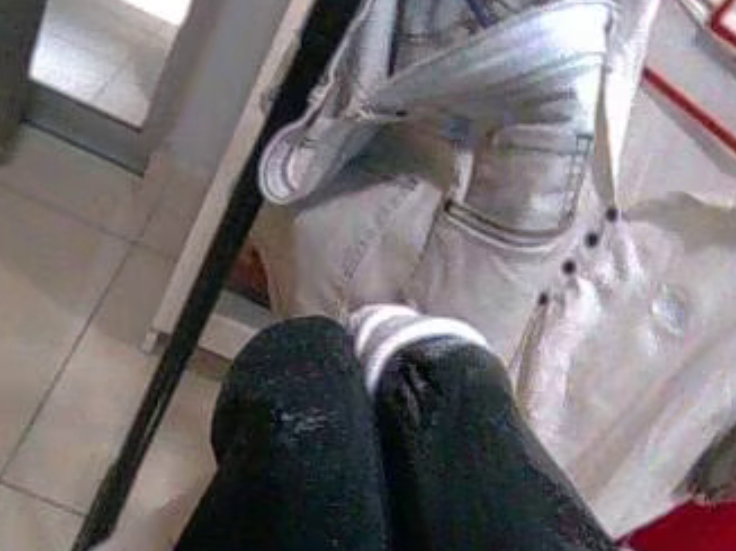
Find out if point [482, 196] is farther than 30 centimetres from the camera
yes
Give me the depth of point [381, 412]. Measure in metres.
around 0.080 metres
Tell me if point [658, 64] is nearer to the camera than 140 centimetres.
yes
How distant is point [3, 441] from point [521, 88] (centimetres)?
around 78.0 centimetres
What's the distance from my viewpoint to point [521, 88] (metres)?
around 0.454 metres
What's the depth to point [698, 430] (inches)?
around 23.6 inches
